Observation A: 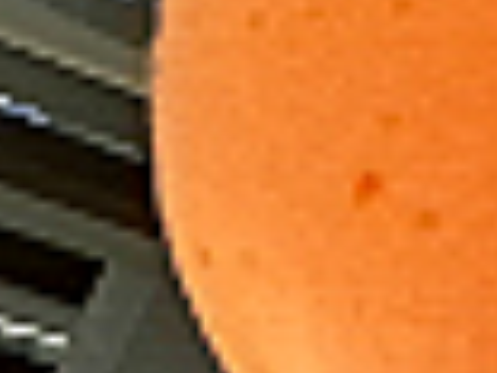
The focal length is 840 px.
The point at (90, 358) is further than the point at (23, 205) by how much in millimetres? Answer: The point at (90, 358) is more remote from the camera than the point at (23, 205) by 38 millimeters.
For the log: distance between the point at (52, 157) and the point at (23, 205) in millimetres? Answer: As the crow flies, the point at (52, 157) to the point at (23, 205) is 14 millimeters.
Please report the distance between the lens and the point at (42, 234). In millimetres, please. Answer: Along the camera's viewing axis, the point at (42, 234) is 212 millimeters out.
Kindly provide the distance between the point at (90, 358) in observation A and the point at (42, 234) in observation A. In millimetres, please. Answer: The Euclidean distance from the point at (90, 358) in observation A to the point at (42, 234) in observation A measures 50 millimeters.
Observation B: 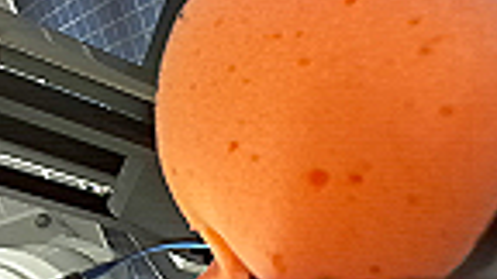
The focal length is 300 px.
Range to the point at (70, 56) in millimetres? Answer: From the look of it, the point at (70, 56) is 208 millimeters from the camera.
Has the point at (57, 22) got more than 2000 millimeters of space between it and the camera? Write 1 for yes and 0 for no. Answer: 0
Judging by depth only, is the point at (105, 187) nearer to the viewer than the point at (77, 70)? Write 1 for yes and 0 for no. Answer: 0
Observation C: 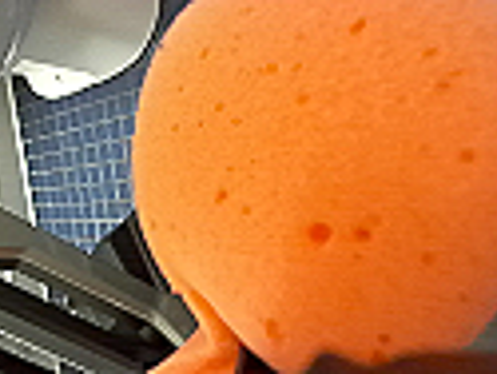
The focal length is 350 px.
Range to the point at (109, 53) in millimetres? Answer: From where the picture was taken, the point at (109, 53) is about 755 millimeters away.
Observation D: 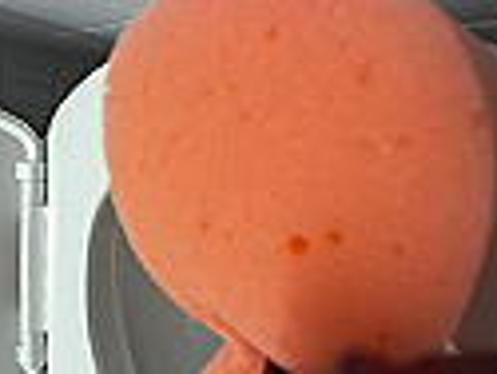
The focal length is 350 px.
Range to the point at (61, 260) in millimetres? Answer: Relative to the camera, the point at (61, 260) sits at a depth of 329 millimeters.
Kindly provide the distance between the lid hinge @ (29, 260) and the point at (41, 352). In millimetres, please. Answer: Between the lid hinge @ (29, 260) and the point at (41, 352), the distance is 96 millimeters.
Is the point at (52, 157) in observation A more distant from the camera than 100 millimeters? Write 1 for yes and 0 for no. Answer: 1
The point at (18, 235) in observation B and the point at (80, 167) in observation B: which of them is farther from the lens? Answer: For the point at (18, 235) in observation B versus the point at (80, 167) in observation B, the deeper object is the point at (18, 235) in observation B.
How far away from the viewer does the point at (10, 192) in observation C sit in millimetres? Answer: The camera sees the point at (10, 192) in observation C at a depth of 1043 millimeters.
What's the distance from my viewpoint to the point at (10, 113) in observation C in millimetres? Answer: The point at (10, 113) in observation C has a depth from the camera of 1092 millimeters.
